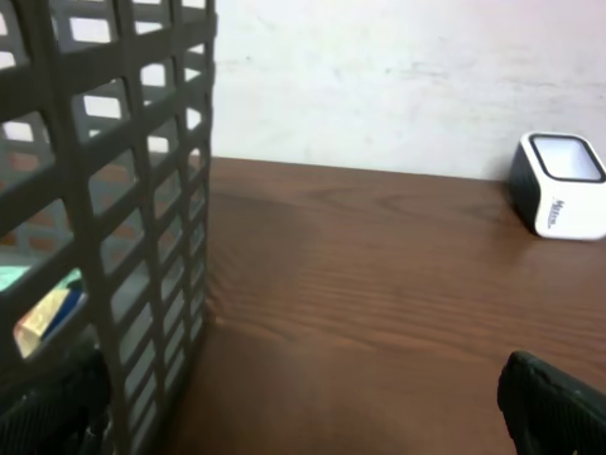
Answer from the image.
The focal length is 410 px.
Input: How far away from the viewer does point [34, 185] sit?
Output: I'd say 9.3 cm.
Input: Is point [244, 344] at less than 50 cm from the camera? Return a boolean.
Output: True
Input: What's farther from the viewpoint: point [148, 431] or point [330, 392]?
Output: Point [330, 392] is further away.
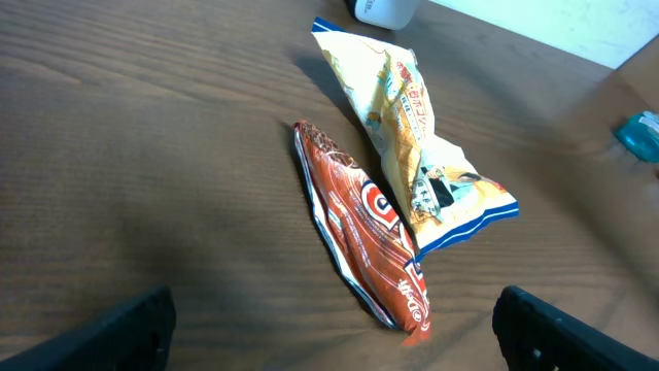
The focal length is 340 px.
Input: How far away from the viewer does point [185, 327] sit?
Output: I'd say 17.0 cm.
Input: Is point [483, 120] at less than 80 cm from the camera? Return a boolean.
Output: True
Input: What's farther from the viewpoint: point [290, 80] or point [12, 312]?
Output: Point [290, 80] is further away.
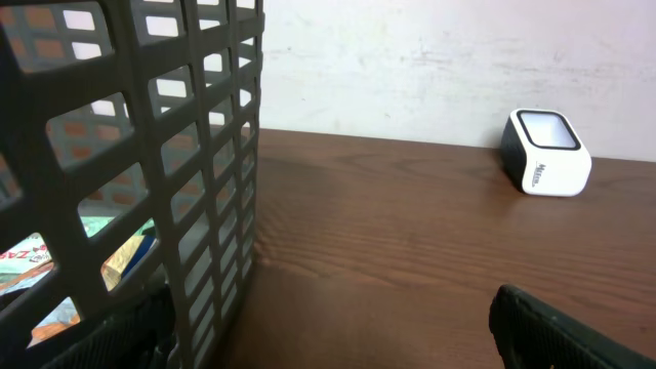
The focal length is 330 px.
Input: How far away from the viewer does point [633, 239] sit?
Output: I'd say 38.4 cm.
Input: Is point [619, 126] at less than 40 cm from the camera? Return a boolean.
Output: False
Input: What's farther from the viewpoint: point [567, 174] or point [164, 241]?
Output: Point [567, 174] is further away.
